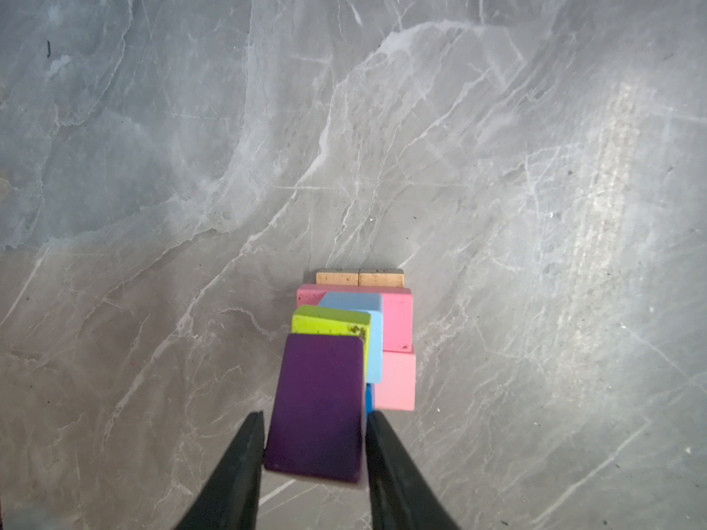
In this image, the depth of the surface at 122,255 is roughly 20 centimeters.
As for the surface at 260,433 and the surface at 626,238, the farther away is the surface at 626,238.
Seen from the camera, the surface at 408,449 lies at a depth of 20 centimeters.
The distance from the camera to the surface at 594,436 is 18 centimeters.
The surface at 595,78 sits 16 centimeters from the camera.
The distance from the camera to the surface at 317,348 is 10 centimeters.
